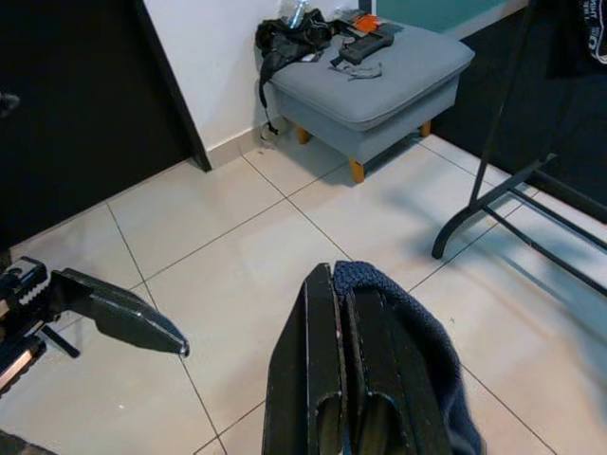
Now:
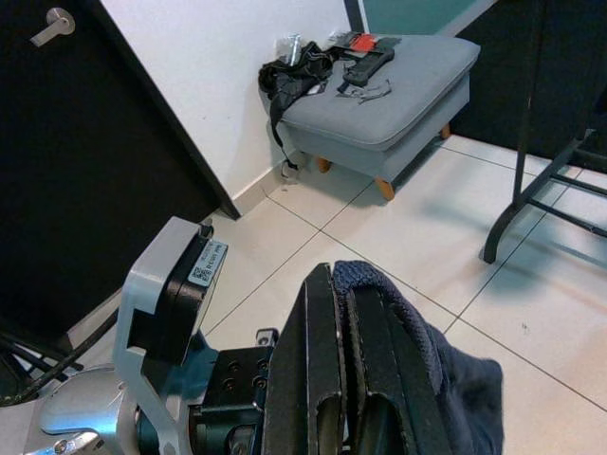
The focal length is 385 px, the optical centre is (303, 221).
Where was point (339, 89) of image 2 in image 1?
[332, 62]
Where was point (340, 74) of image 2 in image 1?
[336, 48]
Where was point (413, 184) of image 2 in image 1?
[384, 172]
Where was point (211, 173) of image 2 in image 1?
[190, 119]
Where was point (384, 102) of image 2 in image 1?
[372, 84]
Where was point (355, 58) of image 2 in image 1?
[355, 35]
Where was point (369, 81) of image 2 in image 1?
[363, 60]
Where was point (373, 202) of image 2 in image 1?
[342, 181]
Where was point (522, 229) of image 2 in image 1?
[472, 233]
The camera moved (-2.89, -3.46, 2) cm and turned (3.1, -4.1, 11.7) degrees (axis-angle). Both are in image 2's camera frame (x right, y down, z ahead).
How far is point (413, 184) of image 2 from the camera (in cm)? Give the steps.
Match in image 1: (384, 172)
Lens distortion: small
Corrected for the turn = (384, 172) rotated by (-3.1, 4.1, -11.7) degrees = (403, 174)
Shift in x = 403 - 413 = -10 px
Pixels from centre = 403 - 303 = 100 px
Depth = (focal length * move right - pixels from centre * move ahead) / shift = (385 * (-2.89) - 100 * 2) / (-10) = (-1112.65 - 200) / (-10) = -1312.65 / (-10) = 131.3 cm
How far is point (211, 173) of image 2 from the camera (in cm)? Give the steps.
Match in image 1: (190, 119)
Lens distortion: small
Corrected for the turn = (190, 119) rotated by (-3.1, 4.1, -11.7) degrees = (205, 164)
Shift in y = 164 - 173 = -9 px, too small to triangulate
Estimated depth ~ 134.4 cm
